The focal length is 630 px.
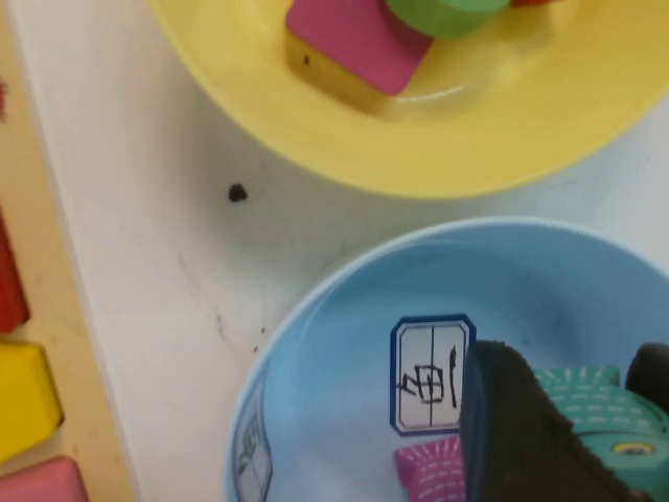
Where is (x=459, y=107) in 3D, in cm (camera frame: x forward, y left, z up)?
(16.1, -3.1, 3.8)

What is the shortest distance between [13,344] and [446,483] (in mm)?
129

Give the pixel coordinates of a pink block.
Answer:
[431, 474]

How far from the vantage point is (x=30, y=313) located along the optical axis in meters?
0.175

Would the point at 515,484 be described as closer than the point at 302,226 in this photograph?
Yes

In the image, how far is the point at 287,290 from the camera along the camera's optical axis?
18.0 cm

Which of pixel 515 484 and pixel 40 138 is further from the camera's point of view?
pixel 40 138

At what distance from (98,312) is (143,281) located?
15mm

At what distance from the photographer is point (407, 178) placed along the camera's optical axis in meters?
0.130

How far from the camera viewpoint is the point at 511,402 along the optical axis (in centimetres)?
8.9

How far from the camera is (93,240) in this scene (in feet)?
0.564

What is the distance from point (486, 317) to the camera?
0.611 feet

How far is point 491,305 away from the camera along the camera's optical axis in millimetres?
185

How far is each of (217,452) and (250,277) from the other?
5.7cm

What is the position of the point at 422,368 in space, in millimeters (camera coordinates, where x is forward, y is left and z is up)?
(190, -26, -33)

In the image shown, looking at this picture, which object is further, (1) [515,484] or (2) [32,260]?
(2) [32,260]

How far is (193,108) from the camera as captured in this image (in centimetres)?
16.4
